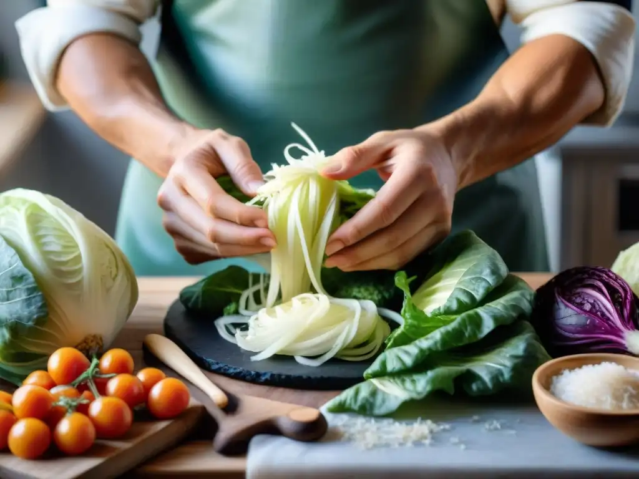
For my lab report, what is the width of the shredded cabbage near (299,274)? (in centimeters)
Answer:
15.6 centimeters
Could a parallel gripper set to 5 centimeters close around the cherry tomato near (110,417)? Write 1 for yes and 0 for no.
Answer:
1
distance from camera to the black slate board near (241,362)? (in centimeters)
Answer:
102.7 centimeters
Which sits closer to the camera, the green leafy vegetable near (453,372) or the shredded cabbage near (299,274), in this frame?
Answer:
The green leafy vegetable
